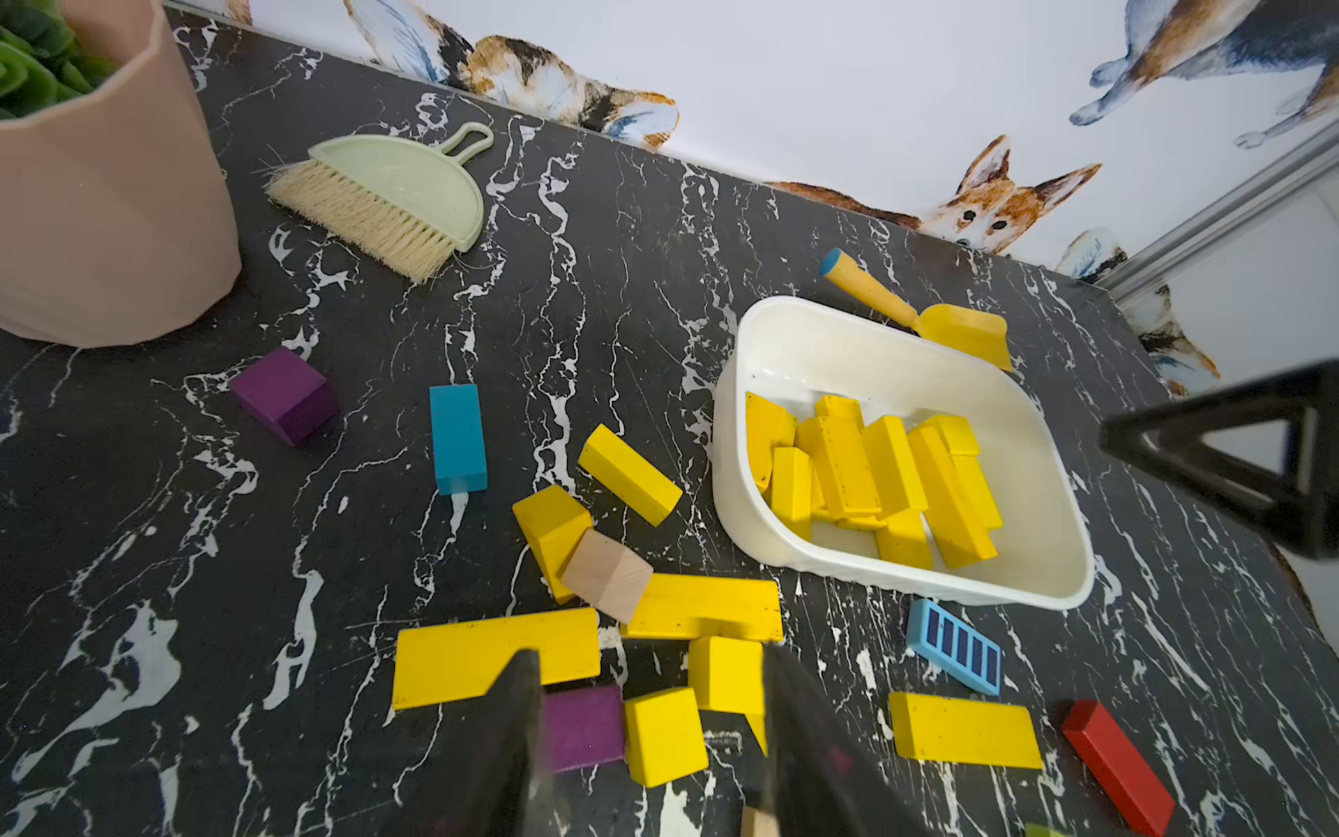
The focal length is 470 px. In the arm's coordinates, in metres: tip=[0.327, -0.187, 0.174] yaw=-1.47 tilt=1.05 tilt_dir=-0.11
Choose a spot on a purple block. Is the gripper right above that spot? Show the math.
Purple block: at (583, 727)
Spot straight below the gripper: (543, 694)
Offset right in the picture ≈ 0.017 m
Offset up in the picture ≈ -0.013 m
Picture right, in the arm's axes = (cos(yaw), sin(yaw)) = (cos(-1.47), sin(-1.47)) = (0.101, -0.995)
Picture up, in the arm's axes = (-sin(yaw), cos(yaw)) = (0.995, 0.101)
Move = offset right × picture right + offset up × picture up = 0.017 × (0.101, -0.995) + (-0.013) × (0.995, 0.101) = (-0.011, -0.018) m
New position = tip + move = (0.327, -0.187) + (-0.011, -0.018) = (0.316, -0.205) m
Distance to move = √((-0.011)² + (-0.018)²) = 0.021 m
Lined up (within 0.02 m)? 0.021 ≥ 0.02, so no
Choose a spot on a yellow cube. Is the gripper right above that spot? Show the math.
Yellow cube: at (662, 736)
Spot straight below the gripper: (543, 694)
Offset right in the picture ≈ 0.050 m
Offset up in the picture ≈ -0.016 m
Picture right, in the arm's axes = (cos(yaw), sin(yaw)) = (cos(-1.47), sin(-1.47)) = (0.101, -0.995)
Picture up, in the arm's axes = (-sin(yaw), cos(yaw)) = (0.995, 0.101)
Move = offset right × picture right + offset up × picture up = 0.050 × (0.101, -0.995) + (-0.016) × (0.995, 0.101) = (-0.011, -0.051) m
New position = tip + move = (0.327, -0.187) + (-0.011, -0.051) = (0.316, -0.238) m
Distance to move = √((-0.011)² + (-0.051)²) = 0.052 m
Lined up (within 0.02 m)? 0.052 ≥ 0.02, so no
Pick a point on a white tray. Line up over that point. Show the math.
White tray: at (798, 349)
Spot straight below the gripper: (543, 694)
Offset right in the picture ≈ 0.151 m
Offset up in the picture ≈ 0.200 m
Picture right, in the arm's axes = (cos(yaw), sin(yaw)) = (cos(-1.47), sin(-1.47)) = (0.101, -0.995)
Picture up, in the arm's axes = (-sin(yaw), cos(yaw)) = (0.995, 0.101)
Move = offset right × picture right + offset up × picture up = 0.151 × (0.101, -0.995) + 0.200 × (0.995, 0.101) = (0.214, -0.130) m
New position = tip + move = (0.327, -0.187) + (0.214, -0.130) = (0.541, -0.317) m
Distance to move = √(0.214² + (-0.130)²) = 0.250 m
Already lined up (within 0.02 m)? 0.250 ≥ 0.02, so no
